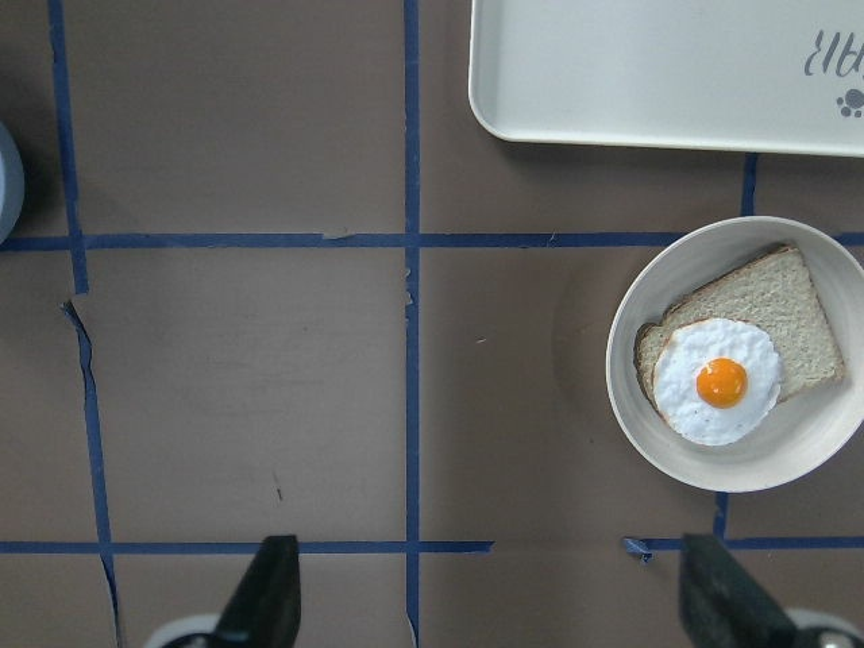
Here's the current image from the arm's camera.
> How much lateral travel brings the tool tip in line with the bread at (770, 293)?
221 millimetres to the right
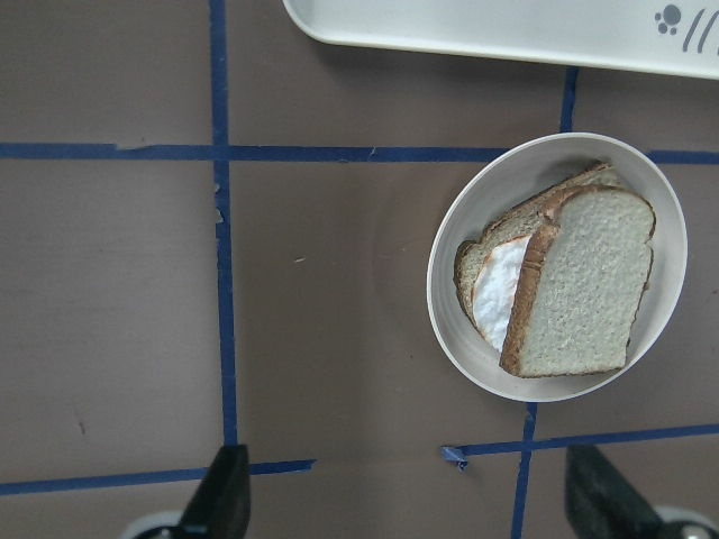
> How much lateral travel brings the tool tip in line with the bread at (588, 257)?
140 millimetres to the right
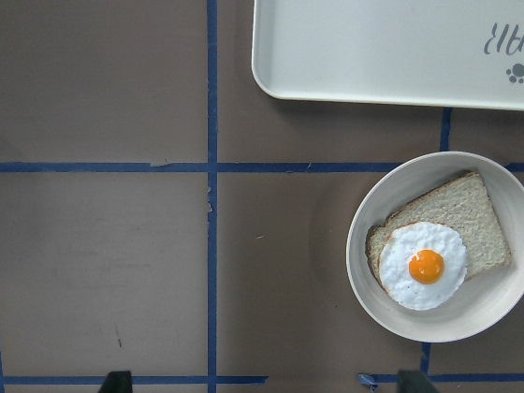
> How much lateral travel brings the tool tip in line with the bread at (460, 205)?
223 millimetres to the right
